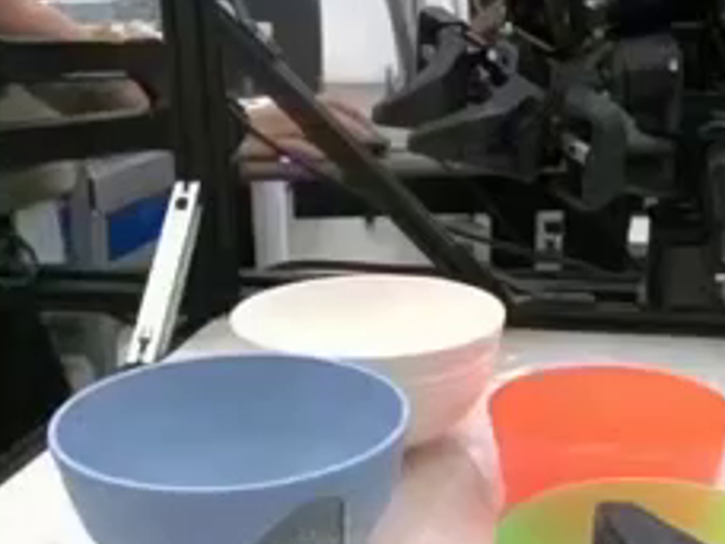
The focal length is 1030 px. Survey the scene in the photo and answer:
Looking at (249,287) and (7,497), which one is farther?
(249,287)

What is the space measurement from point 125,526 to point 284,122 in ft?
1.72

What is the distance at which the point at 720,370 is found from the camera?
25.33 inches

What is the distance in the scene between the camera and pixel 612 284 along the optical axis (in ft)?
2.51

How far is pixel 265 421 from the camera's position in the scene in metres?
0.51

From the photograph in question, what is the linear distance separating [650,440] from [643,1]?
0.928 feet

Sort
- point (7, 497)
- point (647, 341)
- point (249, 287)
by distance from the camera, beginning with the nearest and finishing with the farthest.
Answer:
point (7, 497) < point (647, 341) < point (249, 287)

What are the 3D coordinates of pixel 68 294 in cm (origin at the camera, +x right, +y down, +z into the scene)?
(-24.3, 1.9, 86.2)

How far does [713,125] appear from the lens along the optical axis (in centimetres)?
66.0

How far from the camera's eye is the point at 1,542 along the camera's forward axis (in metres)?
0.46

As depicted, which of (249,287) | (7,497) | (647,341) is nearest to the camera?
(7,497)

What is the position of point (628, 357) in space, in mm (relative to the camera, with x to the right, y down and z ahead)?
(175, 57, 679)

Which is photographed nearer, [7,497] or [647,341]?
[7,497]

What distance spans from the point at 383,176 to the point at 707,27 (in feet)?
0.83

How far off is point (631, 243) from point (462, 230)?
0.416 ft

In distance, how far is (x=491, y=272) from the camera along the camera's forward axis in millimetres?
779

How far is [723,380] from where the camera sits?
2.050 feet

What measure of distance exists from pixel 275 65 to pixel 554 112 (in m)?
0.25

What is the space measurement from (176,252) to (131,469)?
0.939 feet

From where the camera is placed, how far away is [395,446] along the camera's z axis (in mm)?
409

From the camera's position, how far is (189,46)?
763 millimetres

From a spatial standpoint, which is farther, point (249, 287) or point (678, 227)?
point (249, 287)

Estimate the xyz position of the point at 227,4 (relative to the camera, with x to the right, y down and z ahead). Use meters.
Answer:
(-0.097, -0.189, 0.762)
